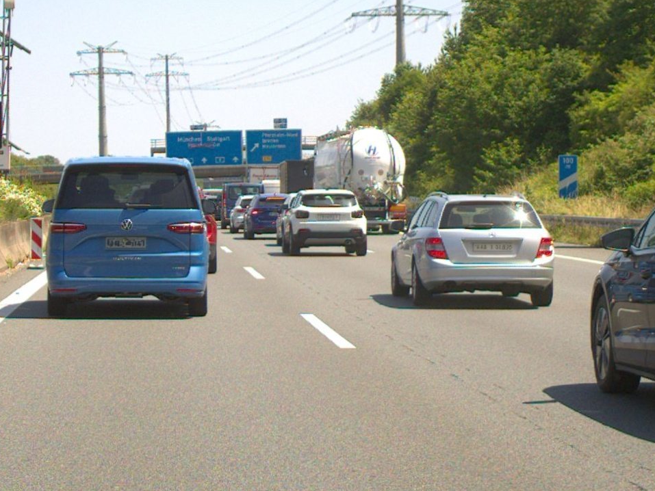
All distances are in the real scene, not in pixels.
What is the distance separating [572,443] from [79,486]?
3476 mm

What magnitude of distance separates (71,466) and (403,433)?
2.62 m

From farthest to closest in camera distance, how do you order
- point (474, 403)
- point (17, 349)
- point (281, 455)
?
point (17, 349) > point (474, 403) > point (281, 455)

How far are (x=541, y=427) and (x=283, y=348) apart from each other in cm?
702

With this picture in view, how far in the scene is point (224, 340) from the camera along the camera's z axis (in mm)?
22935

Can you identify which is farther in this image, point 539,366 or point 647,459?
point 539,366

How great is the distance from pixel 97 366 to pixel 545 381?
377 centimetres

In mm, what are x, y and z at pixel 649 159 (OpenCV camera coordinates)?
(10561, -2804, 77595)

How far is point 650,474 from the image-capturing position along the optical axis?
1247 cm

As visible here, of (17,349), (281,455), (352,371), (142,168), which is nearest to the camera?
(281,455)

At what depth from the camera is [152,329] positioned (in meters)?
24.4

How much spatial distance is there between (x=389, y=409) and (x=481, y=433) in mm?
1501

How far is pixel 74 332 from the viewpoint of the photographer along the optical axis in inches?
949

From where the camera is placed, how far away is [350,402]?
16355 millimetres

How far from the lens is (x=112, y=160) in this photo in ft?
87.1

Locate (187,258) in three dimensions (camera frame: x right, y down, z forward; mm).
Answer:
(-1594, 154, 26659)

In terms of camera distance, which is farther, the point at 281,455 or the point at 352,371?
the point at 352,371

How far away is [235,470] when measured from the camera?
12420 millimetres

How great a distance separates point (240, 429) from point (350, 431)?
68cm

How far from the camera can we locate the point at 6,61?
183ft

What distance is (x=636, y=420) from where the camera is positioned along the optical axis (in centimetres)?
1530

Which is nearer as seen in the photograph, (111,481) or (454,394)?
(111,481)

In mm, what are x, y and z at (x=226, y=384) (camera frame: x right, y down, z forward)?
(-769, 1051, 17829)
